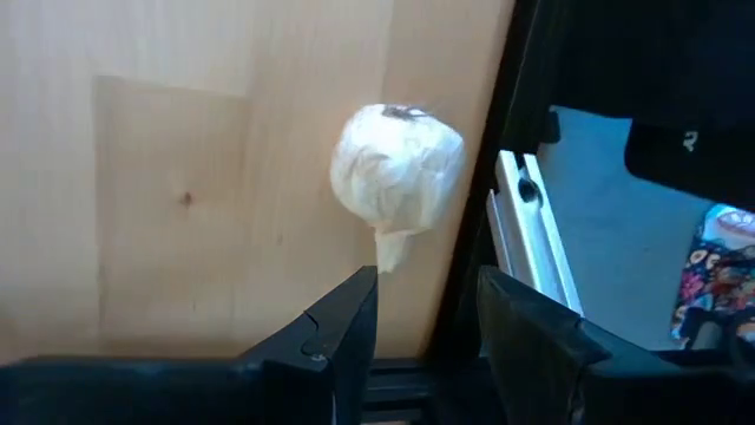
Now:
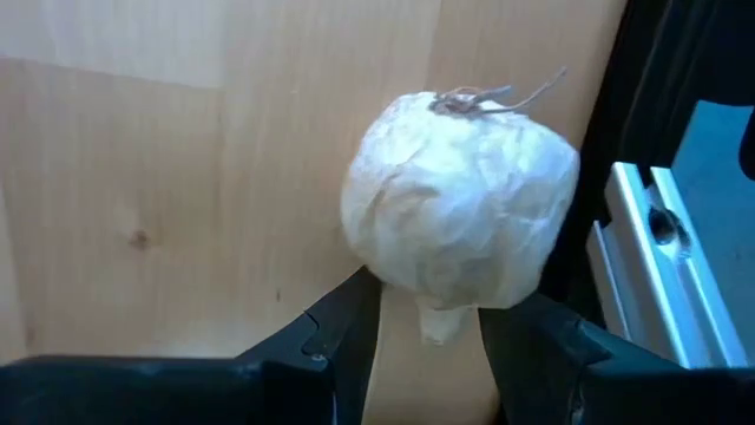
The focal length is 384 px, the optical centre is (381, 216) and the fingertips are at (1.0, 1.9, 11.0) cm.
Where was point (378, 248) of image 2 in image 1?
[353, 192]
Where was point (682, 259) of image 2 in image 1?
[539, 212]
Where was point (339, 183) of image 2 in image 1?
[324, 161]
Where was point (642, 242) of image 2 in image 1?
[514, 200]
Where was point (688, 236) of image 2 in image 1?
[542, 197]
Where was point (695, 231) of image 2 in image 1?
[546, 194]
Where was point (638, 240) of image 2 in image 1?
[513, 199]
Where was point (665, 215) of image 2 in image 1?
[530, 183]
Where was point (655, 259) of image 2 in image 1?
[522, 211]
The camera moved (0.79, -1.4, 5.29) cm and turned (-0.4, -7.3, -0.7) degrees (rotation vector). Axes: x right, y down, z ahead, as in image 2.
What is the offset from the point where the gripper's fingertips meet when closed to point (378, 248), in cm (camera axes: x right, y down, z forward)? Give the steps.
Match in image 1: (353, 192)
Lens distortion: small
With the camera's turn undone = (353, 192) rotated by (0.4, 7.3, 0.7) degrees = (402, 189)
Disparity in y = 189 - 248 = -59 px
Pixels from centre = 189 - 216 = -27 px
Depth = (focal length · move down - pixels from centre · move ahead) / disparity = (384 · (-1.4) - (-27) · 5.29) / (-59) = (-537.6 - (-142.83)) / (-59) = -394.77 / (-59) = 6.7 cm
Right of the camera = (x - centre x) · depth / focal length = (378 - 381) · 6.7 / 384 = -0.1 cm
Down from the camera = (y - centre y) · depth / focal length = (248 - 216) · 6.7 / 384 = 0.6 cm
Offset = (right, down, depth) - fingertips = (-0.1, 0.6, 6.7) - (1.0, 1.9, 11.0) = (-1.1, -1.3, -4.3) cm
Between the fingers? no
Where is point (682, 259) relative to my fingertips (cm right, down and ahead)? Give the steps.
Match in image 1: (539, 212)
Lens distortion: small
With the camera's turn undone = (539, 212) rotated by (0.4, 7.3, 0.7) degrees = (600, 211)
Disparity in x = 600 - 682 = -82 px
Pixels from centre = 600 - 381 = 219 px
Depth = (focal length · move right - pixels from centre · move ahead) / disparity = (384 · 0.79 - 219 · 5.29) / (-82) = (303.36 - 1158.51) / (-82) = -855.15 / (-82) = 10.4 cm
Right of the camera ≈ 8.3 cm
Down from the camera ≈ 1.2 cm
Offset = (right, down, depth) - fingertips = (8.3, 1.2, 10.4) - (1.0, 1.9, 11.0) = (7.3, -0.7, -0.6) cm
Between the fingers? no
